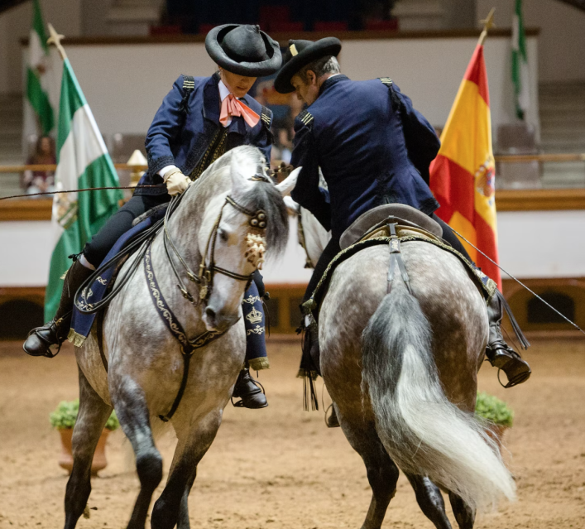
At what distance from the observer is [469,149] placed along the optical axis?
44.8 feet

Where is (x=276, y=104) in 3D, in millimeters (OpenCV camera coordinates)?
(-292, -2970, 30895)

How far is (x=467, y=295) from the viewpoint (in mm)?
6909

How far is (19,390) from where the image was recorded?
20062 millimetres

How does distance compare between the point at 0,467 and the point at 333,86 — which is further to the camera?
the point at 0,467

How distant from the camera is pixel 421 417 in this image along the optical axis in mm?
6161

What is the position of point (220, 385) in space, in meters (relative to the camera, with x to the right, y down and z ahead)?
(-0.32, 0.53, 7.34)

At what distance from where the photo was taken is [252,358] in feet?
26.6

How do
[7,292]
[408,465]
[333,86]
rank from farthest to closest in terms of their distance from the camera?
[7,292] > [333,86] > [408,465]

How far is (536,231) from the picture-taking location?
24.6 m

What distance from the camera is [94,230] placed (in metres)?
14.5

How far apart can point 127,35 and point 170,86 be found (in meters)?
3.37

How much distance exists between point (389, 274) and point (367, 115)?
4.25 ft

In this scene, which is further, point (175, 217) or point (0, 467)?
point (0, 467)

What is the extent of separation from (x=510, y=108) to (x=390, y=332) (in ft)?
86.3

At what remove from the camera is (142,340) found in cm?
702

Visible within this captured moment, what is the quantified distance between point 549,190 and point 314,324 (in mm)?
16448

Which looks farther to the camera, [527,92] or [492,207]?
[527,92]

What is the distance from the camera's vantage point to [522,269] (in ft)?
80.8

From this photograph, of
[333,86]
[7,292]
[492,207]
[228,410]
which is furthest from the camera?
[7,292]

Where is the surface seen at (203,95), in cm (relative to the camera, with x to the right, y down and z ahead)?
(-45, -84, 828)

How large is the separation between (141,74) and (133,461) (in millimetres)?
22705

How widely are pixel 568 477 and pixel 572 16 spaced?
25.2m
